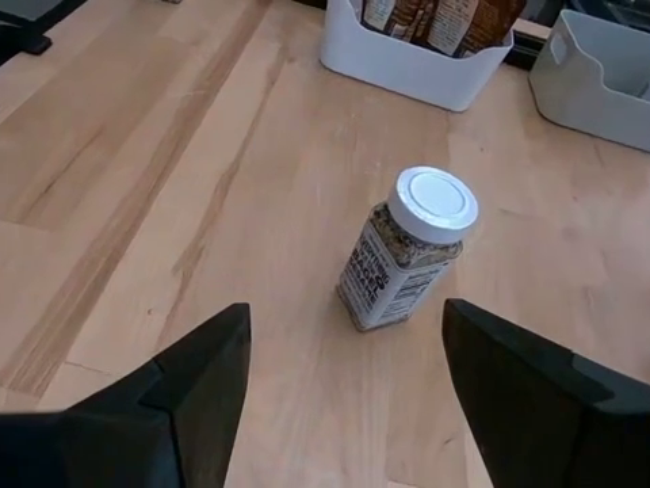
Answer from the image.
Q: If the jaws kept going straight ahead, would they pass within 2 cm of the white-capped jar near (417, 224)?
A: nope
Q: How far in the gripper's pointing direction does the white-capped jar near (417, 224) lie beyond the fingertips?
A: 0.110 m
